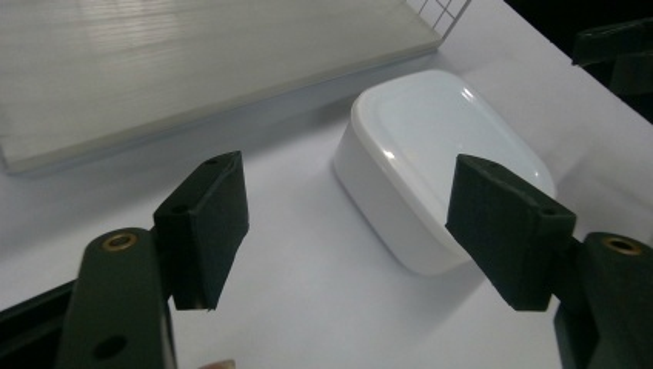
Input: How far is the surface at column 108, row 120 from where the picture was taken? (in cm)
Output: 20.4 centimeters.
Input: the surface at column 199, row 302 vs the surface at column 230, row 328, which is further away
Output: The surface at column 230, row 328.
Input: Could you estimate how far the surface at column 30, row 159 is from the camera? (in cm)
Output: 18.1 centimeters.
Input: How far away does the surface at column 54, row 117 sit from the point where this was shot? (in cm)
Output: 19.5 centimeters.
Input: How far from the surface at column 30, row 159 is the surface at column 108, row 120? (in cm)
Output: 4.4 centimeters.
